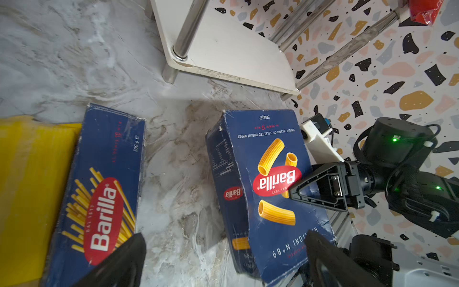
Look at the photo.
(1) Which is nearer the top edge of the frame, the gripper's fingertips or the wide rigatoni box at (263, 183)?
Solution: the wide rigatoni box at (263, 183)
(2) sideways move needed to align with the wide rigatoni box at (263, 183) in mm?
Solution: 49 to the right
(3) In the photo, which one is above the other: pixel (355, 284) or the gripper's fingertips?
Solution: the gripper's fingertips
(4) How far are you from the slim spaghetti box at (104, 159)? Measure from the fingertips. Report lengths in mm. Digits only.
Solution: 182
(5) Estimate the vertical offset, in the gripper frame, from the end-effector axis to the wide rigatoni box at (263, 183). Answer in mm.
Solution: 48 down
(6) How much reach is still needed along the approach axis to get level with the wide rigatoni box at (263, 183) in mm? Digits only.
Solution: 112
